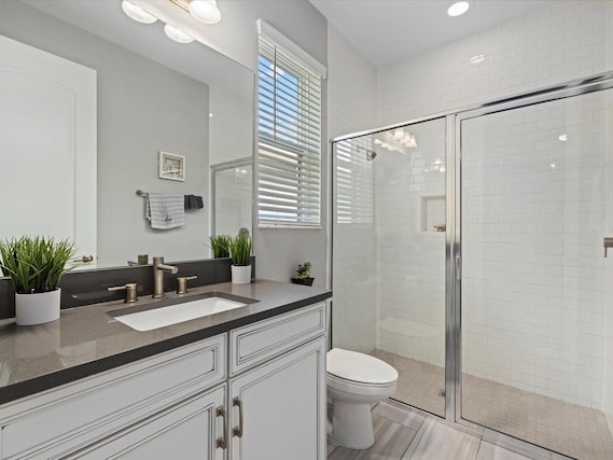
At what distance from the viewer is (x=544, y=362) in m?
2.10

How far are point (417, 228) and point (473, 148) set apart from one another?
66cm

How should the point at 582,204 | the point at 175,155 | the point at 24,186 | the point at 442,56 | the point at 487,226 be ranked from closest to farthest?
the point at 24,186, the point at 175,155, the point at 582,204, the point at 487,226, the point at 442,56

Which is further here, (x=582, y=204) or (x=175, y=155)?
(x=582, y=204)

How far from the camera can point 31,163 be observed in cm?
105

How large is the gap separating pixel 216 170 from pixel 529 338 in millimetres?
2303

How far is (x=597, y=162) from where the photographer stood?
5.93 feet

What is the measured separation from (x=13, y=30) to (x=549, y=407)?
3.13 metres

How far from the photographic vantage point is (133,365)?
77cm

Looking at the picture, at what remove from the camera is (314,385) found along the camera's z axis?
138 cm

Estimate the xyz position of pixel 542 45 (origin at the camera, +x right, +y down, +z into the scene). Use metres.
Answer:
(1.67, -1.31, 2.29)

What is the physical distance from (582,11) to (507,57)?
1.48ft

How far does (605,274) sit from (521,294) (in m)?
0.51

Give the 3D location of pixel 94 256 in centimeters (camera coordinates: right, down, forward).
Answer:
(-80, 10, 121)

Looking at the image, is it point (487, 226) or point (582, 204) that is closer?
point (582, 204)

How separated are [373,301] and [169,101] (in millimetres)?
1973

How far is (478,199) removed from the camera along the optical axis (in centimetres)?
222

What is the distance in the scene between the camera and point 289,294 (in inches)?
54.2

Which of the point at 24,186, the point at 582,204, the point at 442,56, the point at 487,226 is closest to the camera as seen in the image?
the point at 24,186

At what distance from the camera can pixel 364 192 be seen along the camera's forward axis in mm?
2559

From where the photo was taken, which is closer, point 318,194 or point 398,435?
point 398,435

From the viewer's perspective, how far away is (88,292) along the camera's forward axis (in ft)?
3.90

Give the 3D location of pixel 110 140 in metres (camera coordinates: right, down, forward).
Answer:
(-0.77, -0.35, 1.26)
